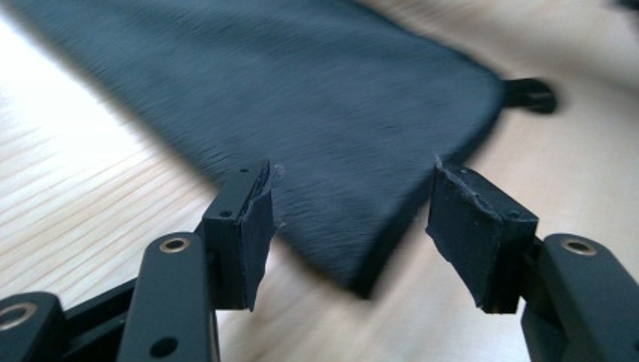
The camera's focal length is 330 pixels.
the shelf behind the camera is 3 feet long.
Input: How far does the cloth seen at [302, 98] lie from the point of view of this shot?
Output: 7.2 inches
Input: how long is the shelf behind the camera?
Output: 3 feet long
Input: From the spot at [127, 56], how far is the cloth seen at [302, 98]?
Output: 3.9 inches
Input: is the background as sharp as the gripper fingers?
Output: no, the background is blurrier than the gripper fingers.
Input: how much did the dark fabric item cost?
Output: i can't tell its price from a photo.
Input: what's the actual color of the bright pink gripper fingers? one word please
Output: black
